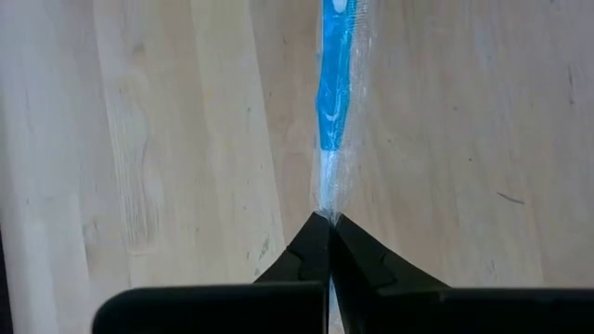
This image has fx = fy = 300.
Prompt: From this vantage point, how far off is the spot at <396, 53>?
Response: About 17.1 cm.

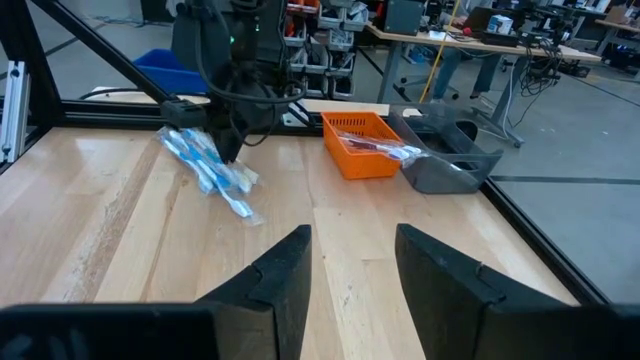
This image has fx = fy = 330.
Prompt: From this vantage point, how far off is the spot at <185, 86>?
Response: About 200.9 cm.

